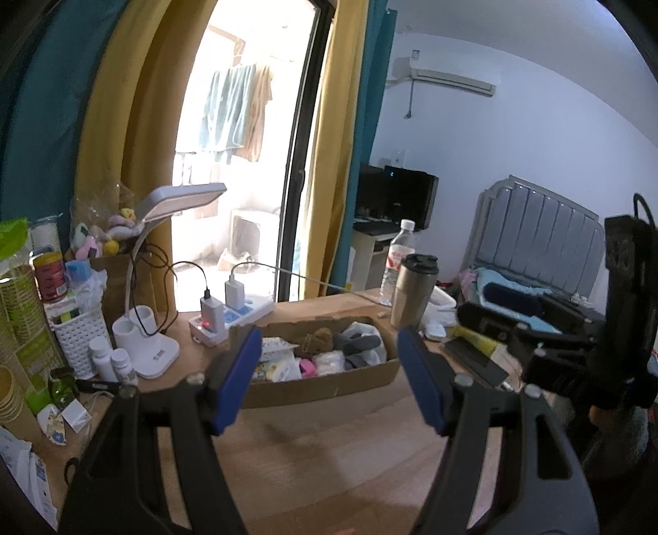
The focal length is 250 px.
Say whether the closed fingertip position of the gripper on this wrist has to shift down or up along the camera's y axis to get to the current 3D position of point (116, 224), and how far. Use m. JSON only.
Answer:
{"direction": "up", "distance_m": 0.111}

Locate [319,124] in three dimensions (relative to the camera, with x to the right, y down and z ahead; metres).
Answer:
(-0.033, -0.610, 0.963)

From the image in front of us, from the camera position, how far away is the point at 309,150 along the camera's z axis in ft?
3.99

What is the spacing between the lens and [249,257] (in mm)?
2231

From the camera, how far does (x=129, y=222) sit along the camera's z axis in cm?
36.0

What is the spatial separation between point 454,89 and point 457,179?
2.869 feet

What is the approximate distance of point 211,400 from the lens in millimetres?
69

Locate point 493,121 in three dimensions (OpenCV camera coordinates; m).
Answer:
(1.462, -1.276, 1.590)

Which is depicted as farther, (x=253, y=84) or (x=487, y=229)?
(x=487, y=229)

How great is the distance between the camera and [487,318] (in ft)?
0.44

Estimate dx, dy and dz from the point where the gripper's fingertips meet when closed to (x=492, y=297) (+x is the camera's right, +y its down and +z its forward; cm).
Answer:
(14.5, -0.7, 5.5)

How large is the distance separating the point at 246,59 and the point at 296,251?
152.2cm

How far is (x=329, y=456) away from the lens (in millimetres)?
255

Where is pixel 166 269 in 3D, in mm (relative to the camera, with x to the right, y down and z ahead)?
(-382, 9, 511)

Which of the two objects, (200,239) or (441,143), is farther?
(200,239)

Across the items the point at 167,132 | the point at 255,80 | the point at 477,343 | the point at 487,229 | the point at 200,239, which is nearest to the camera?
the point at 167,132

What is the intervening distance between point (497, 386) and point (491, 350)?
0.328 feet

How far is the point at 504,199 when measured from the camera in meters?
1.72

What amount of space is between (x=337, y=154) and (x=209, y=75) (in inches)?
50.35

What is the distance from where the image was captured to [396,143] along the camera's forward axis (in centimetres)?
201.9

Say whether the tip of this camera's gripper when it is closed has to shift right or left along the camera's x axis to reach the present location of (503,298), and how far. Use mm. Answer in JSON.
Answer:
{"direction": "right", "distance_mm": 152}

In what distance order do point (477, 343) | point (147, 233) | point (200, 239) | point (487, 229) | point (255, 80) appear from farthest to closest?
point (200, 239) > point (487, 229) > point (255, 80) > point (477, 343) > point (147, 233)

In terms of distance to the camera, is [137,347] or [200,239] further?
[200,239]

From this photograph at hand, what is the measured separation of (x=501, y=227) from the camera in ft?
5.89

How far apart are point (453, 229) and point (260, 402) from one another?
217.1 centimetres

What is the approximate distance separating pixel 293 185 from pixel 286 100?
0.79m

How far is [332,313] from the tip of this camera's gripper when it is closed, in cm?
46.7
